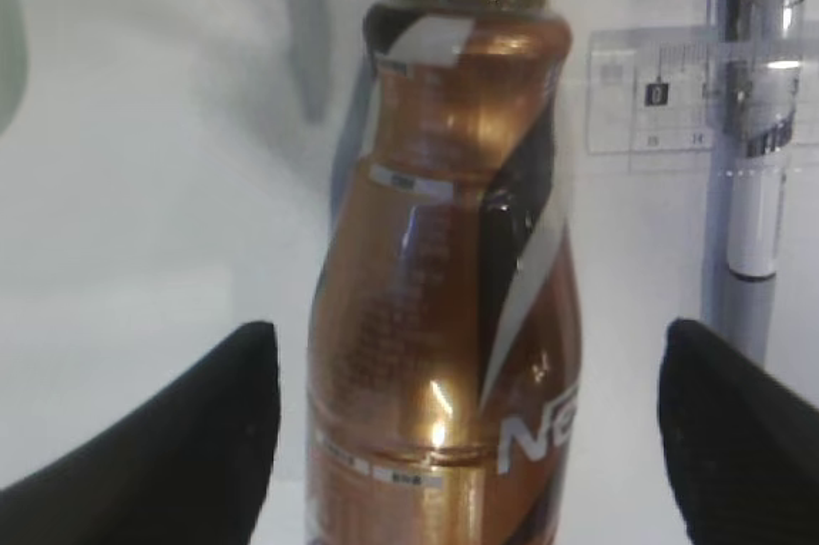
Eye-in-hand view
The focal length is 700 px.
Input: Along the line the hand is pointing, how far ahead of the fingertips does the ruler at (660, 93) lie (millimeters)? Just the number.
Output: 58
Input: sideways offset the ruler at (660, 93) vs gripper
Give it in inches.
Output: right: 1.7
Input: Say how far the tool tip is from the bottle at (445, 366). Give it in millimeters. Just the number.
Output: 6
